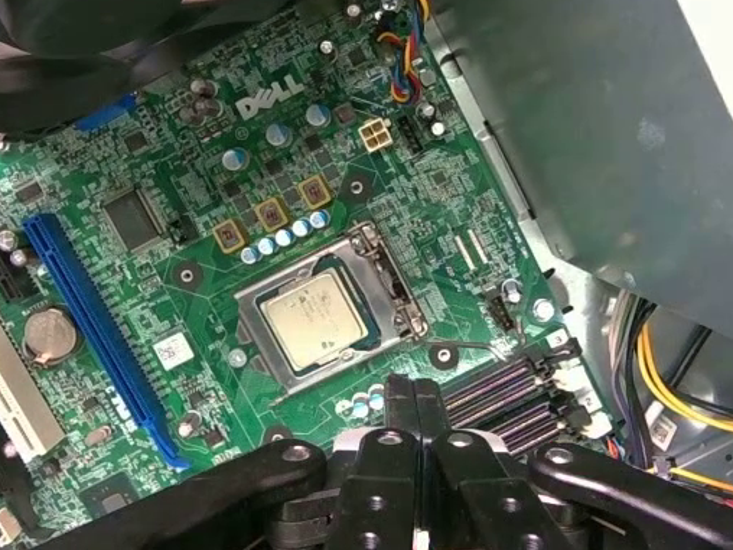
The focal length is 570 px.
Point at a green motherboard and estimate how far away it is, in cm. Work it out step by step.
Location: (178, 201)
Endpoints: (12, 342), (483, 155)
Size in the image = √((483 − 12)² + (342 − 155)²) = 507 px
Physical size ≈ 20.1 cm
Distance from the camera = focal length × physical size ÷ size in the image = 570 × 20.1 ÷ 507 = 22.6 cm
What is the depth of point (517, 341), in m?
0.229
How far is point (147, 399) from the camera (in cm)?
22.1
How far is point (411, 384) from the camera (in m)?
0.156
